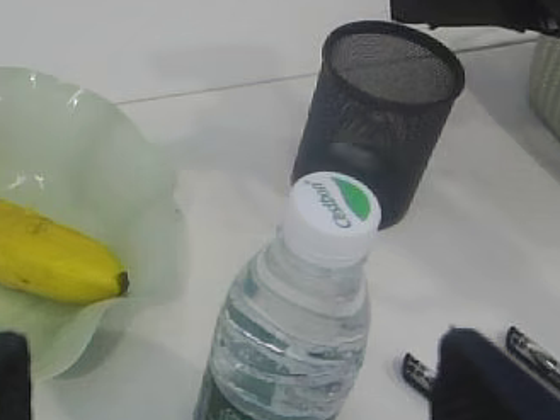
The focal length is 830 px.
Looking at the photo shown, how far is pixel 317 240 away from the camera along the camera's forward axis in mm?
276

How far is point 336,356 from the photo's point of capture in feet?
1.02

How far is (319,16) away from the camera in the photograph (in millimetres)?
696

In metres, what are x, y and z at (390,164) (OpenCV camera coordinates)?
(0.064, -0.027, 0.492)

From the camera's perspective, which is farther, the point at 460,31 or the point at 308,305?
the point at 460,31

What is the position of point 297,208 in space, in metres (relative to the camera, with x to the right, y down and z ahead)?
(0.006, -0.001, 0.279)

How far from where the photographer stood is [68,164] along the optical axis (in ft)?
1.59

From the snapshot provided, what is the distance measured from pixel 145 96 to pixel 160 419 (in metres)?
0.25

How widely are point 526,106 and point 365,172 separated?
8.83 inches

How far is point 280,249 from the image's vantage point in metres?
0.29

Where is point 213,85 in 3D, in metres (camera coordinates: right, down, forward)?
(-0.048, -0.090, 0.603)

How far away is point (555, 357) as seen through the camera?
491 millimetres

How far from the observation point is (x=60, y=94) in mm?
488

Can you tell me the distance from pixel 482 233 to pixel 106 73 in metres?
0.28

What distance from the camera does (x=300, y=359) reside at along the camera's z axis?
30.7 cm

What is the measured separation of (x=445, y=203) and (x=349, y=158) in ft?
0.33

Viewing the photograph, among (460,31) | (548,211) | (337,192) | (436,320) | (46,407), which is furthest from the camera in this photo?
(460,31)

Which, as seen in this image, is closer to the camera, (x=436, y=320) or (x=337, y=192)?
(x=337, y=192)

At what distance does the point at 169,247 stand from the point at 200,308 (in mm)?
50

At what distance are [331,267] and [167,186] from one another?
0.604ft

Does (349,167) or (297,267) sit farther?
(349,167)

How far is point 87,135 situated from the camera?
482 mm

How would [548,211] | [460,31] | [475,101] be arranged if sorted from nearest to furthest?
[548,211] → [475,101] → [460,31]
